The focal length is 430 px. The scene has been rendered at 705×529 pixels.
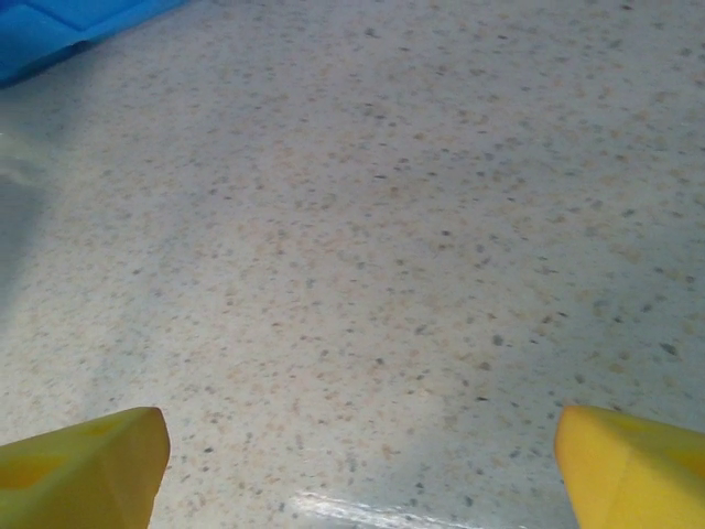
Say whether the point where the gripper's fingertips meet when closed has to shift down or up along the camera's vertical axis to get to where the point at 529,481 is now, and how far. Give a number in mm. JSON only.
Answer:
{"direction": "down", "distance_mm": 36}

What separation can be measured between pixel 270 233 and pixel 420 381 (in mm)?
98

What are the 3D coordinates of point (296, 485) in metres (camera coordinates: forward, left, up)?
(0.184, 0.025, -0.093)

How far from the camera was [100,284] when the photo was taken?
264 millimetres

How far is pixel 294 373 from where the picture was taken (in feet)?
0.627

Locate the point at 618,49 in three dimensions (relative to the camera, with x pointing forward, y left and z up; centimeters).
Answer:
(14.5, -9.0, 7.5)

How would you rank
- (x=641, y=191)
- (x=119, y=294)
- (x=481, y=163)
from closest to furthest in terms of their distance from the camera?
(x=641, y=191) → (x=481, y=163) → (x=119, y=294)

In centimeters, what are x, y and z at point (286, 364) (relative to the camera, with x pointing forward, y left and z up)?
(19.3, 3.0, -4.3)

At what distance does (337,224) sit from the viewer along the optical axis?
0.189 meters

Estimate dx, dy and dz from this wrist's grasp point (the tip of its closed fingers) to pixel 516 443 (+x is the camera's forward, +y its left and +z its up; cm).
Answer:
(5.3, -5.4, -2.5)

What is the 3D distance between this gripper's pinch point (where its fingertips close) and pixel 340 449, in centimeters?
9.2

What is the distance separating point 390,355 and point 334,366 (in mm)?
26

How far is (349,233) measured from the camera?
7.32 inches

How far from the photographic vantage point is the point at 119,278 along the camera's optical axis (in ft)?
0.841

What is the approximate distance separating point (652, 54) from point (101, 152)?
298mm

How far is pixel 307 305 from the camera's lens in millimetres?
192

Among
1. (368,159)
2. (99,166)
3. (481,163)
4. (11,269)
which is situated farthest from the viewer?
(11,269)

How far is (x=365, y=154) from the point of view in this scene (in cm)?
18.7

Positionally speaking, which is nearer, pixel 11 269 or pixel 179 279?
pixel 179 279

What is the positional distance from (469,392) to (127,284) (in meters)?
0.204

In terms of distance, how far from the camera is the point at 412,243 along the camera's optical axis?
0.172 meters

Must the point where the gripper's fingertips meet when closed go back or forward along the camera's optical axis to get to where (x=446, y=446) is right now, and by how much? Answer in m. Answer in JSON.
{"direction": "forward", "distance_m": 0.064}

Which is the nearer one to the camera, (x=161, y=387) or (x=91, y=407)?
(x=161, y=387)

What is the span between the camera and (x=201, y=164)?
0.234 m

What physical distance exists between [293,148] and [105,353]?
16.9 centimetres

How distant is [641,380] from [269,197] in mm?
166
